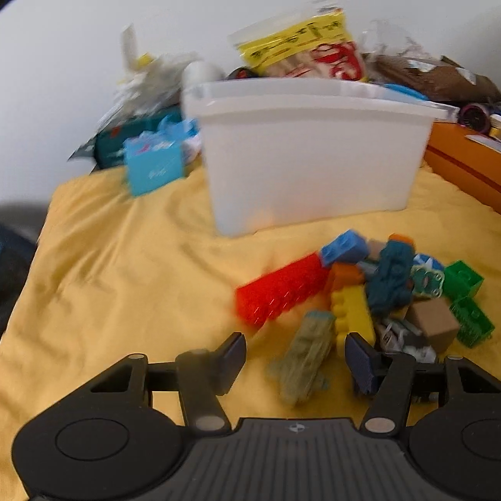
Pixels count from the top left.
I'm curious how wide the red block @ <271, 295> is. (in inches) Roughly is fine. 1 inch.
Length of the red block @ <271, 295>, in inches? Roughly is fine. 3 inches.
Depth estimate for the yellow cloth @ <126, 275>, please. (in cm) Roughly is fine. 22 centimetres.
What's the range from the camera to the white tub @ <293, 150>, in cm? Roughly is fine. 24 centimetres.
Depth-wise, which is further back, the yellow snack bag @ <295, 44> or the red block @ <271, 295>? The yellow snack bag.
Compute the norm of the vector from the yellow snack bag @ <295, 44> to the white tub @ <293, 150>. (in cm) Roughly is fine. 46 centimetres.
